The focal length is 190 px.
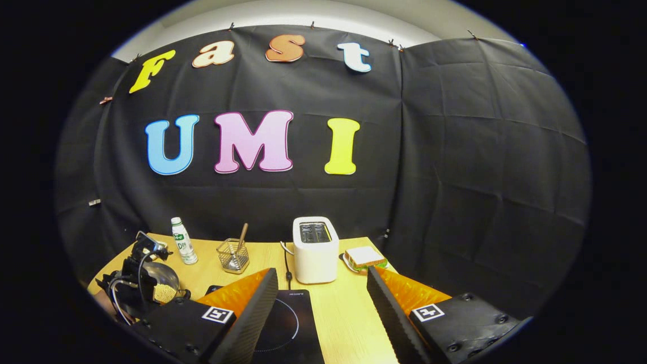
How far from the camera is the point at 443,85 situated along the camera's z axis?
670mm

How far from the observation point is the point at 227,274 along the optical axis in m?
0.48

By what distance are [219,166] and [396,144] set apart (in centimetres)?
94.1

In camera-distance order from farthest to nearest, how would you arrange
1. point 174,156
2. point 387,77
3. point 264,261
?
point 387,77 > point 174,156 > point 264,261

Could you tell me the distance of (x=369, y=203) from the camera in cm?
97.0

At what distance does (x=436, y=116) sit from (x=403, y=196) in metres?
0.54

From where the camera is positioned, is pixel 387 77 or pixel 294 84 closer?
pixel 294 84

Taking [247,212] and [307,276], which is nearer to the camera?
[307,276]

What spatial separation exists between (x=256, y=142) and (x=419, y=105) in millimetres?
889

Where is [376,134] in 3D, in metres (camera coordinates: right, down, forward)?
(0.282, -0.293, 0.914)

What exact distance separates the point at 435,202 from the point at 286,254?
2.427ft

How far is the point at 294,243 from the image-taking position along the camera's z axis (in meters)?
0.45

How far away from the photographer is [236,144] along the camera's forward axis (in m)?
0.76

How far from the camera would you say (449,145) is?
0.70 m

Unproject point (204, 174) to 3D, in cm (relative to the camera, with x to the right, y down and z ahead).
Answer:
(-57.2, -4.9, 74.2)

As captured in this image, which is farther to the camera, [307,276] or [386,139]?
[386,139]

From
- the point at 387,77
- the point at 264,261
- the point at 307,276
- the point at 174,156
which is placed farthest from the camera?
the point at 387,77

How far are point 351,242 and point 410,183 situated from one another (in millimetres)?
492

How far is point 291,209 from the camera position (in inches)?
34.36

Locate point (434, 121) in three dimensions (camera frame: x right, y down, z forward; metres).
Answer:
(0.570, -0.365, 0.763)

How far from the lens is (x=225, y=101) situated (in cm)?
70.6

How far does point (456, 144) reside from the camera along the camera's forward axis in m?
0.67

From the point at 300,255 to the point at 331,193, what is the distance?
0.51m
